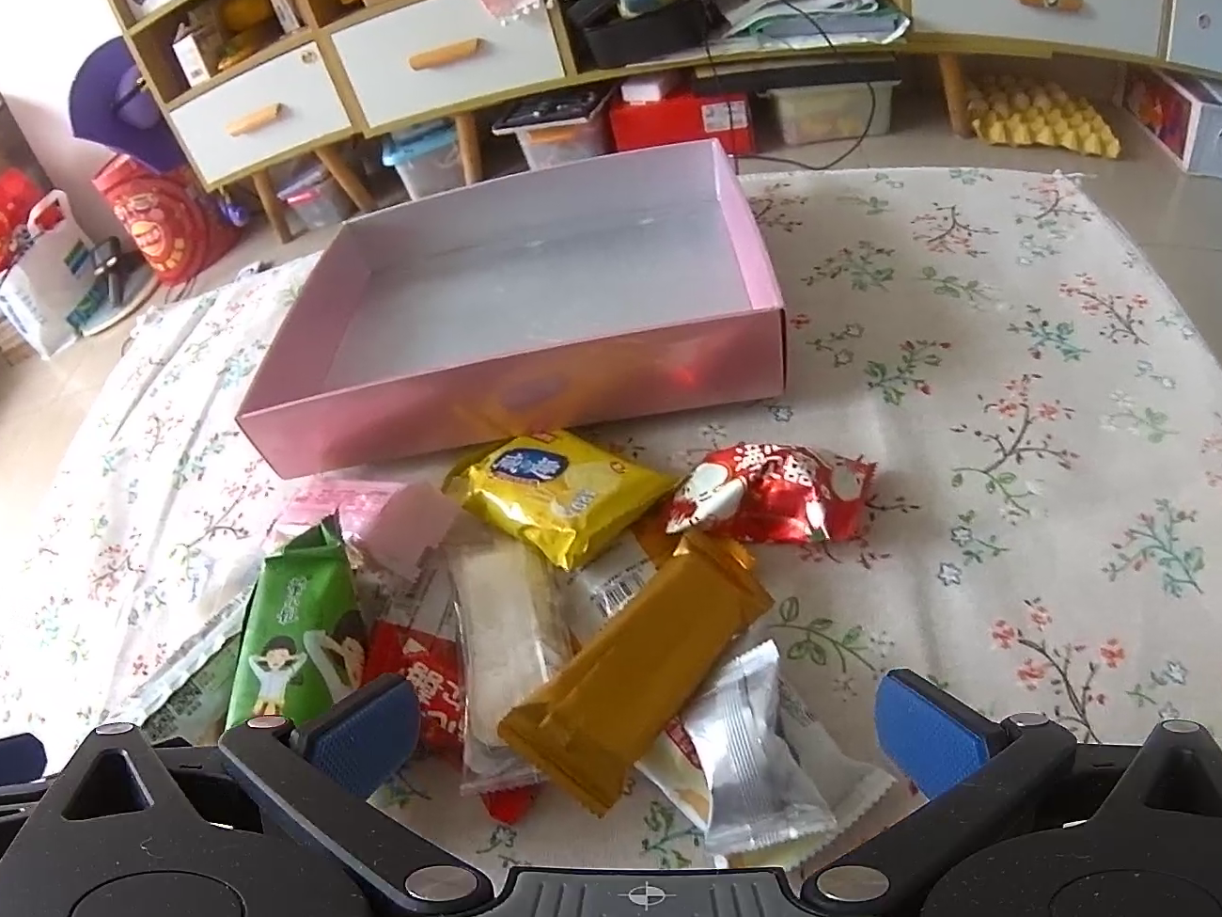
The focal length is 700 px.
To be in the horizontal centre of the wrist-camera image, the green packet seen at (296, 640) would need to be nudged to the right.
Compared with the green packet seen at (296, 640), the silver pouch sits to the right in the photo.
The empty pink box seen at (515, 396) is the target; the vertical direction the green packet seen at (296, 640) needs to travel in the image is up.
